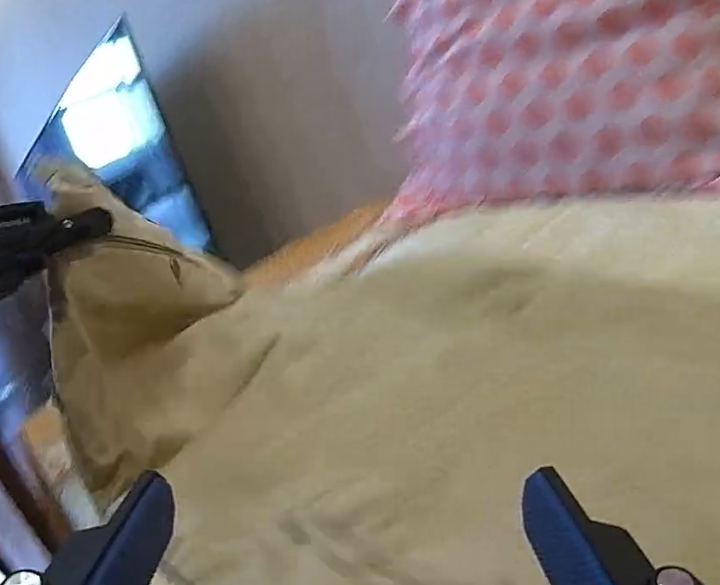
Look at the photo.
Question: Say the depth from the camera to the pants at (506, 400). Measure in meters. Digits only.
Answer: 0.213

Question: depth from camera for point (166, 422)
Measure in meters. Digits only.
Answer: 0.288

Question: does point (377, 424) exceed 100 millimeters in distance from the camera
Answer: Yes.

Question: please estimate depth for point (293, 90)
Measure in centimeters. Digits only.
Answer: 84.9

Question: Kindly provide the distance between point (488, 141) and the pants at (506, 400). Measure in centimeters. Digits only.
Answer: 34.9

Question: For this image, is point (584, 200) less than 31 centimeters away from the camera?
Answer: No.

